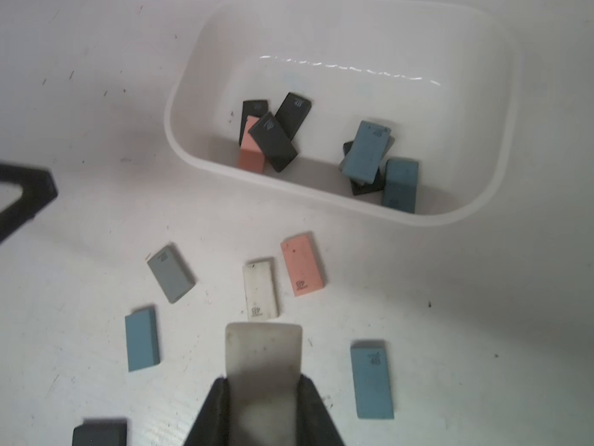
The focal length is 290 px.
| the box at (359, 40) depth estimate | 0.270 meters. |
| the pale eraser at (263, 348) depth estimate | 0.093 meters. |
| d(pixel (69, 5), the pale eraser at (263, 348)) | 0.517 meters. |
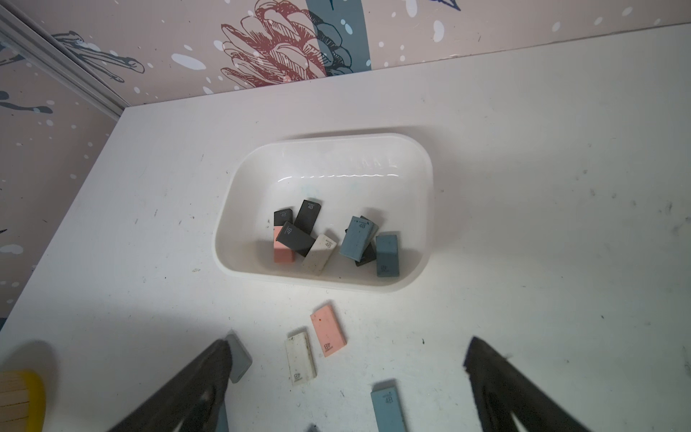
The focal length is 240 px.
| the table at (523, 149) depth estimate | 0.297 meters. |
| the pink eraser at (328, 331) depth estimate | 0.266 meters. |
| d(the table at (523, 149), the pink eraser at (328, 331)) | 0.307 meters. |
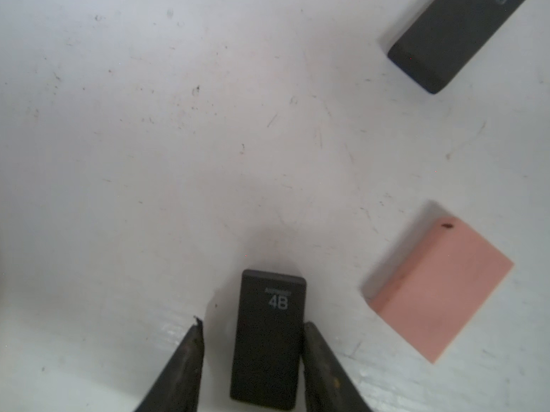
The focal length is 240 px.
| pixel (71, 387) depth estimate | 0.099 meters. |
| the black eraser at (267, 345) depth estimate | 0.092 meters. |
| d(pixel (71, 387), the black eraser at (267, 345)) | 0.092 meters. |
